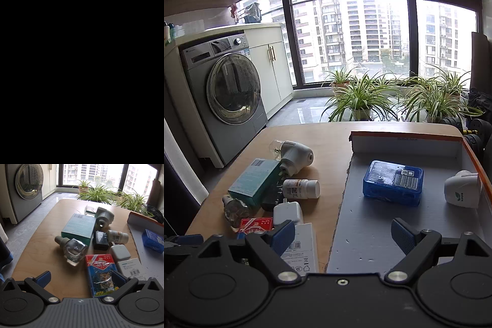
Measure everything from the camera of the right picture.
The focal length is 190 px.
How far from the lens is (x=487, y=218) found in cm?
17.8

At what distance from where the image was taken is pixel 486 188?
0.19 metres

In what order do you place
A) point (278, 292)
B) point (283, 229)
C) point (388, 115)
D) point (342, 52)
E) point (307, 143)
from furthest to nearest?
point (342, 52), point (388, 115), point (307, 143), point (283, 229), point (278, 292)

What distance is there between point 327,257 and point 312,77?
6.334ft

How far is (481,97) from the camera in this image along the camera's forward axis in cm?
91.9

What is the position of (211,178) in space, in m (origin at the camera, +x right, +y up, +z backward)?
(-0.736, -0.075, -1.020)

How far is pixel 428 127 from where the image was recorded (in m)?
0.42

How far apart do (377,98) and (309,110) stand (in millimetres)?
669

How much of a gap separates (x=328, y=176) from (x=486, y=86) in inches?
64.22

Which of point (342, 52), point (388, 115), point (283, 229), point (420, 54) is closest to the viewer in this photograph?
point (283, 229)

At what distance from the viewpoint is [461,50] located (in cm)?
119.7

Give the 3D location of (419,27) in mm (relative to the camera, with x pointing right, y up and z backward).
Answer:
(778, 1268, -1219)

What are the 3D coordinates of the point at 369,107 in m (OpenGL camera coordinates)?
(0.262, 0.373, -1.170)

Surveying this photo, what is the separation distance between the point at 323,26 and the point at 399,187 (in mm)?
1835

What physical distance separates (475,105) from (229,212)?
1.41 meters

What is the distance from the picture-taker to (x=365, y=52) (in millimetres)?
1543

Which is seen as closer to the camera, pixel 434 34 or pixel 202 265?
pixel 202 265

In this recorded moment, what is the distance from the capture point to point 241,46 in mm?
994

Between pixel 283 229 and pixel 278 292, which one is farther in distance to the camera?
pixel 283 229

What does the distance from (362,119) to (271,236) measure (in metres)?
1.17

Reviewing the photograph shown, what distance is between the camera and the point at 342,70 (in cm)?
150.3

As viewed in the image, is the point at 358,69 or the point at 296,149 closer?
the point at 296,149

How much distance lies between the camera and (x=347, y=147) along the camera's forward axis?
0.39 metres
